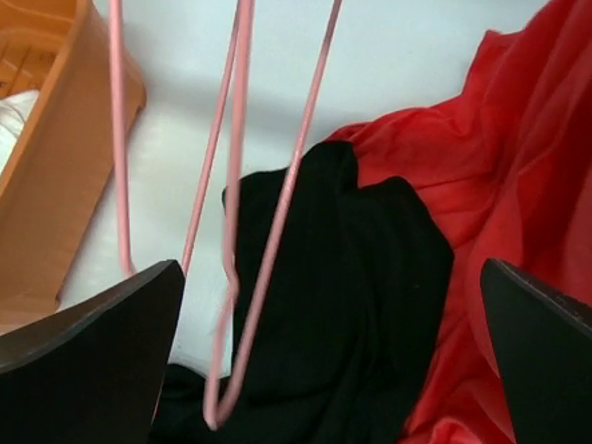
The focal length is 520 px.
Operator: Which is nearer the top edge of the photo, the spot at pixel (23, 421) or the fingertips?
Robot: the fingertips
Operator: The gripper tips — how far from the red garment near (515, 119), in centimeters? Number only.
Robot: 34.2
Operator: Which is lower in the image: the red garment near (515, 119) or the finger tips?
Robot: the finger tips
